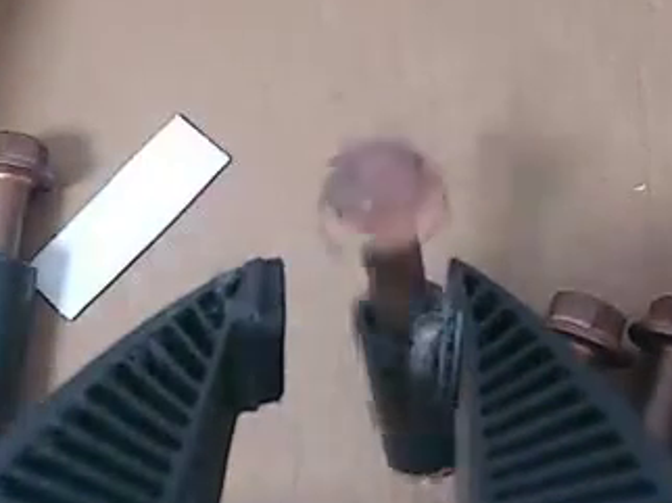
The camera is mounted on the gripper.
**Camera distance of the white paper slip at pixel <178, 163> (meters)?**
approx. 0.220 meters

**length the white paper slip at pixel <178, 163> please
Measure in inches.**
approx. 2.0 inches

